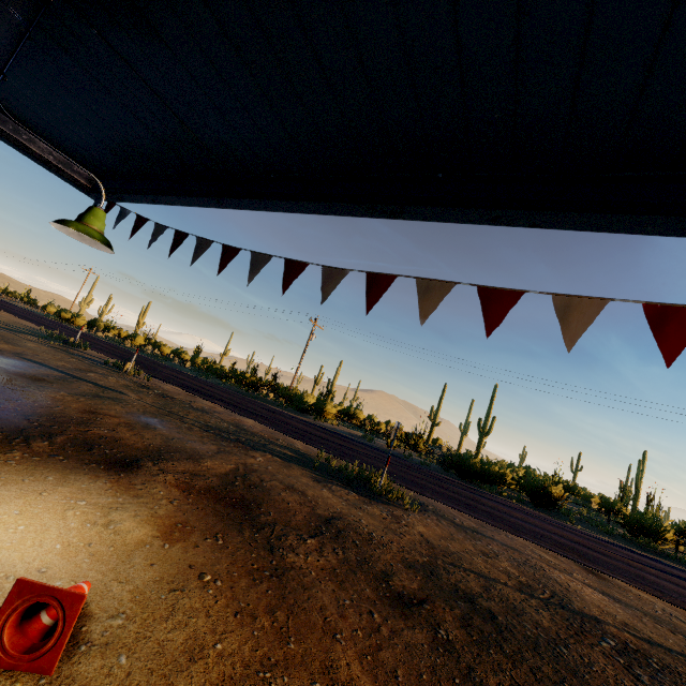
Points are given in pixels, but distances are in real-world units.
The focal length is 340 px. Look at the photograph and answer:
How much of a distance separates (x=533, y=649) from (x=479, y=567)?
1970mm

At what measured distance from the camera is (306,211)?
3.99 meters

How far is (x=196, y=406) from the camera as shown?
1214cm

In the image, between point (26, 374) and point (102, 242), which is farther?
point (26, 374)

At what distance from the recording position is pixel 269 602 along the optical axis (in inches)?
129

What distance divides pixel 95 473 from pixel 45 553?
183 centimetres

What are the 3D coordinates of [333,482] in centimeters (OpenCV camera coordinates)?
(-22, 332, 815)

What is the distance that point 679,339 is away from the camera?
2.07 metres

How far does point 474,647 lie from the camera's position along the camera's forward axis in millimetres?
3631

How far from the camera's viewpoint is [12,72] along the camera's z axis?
3912 millimetres

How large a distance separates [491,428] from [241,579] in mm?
42369

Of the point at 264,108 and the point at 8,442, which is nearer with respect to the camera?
the point at 264,108

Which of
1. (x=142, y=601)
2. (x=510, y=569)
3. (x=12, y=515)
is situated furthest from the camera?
(x=510, y=569)

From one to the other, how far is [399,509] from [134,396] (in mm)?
8464

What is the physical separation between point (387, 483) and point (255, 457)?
3677 mm

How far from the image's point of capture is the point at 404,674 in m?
2.97

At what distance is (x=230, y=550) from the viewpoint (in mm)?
3893

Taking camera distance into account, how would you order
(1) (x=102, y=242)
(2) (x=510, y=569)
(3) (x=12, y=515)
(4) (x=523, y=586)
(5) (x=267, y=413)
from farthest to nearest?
1. (5) (x=267, y=413)
2. (2) (x=510, y=569)
3. (4) (x=523, y=586)
4. (3) (x=12, y=515)
5. (1) (x=102, y=242)

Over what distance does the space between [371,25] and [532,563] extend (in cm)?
875

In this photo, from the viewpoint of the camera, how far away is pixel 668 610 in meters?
6.97

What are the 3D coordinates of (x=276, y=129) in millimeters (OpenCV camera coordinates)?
(-644, -2054, 3295)

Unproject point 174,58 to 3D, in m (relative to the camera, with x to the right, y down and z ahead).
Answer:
(-1.43, -2.41, 2.91)
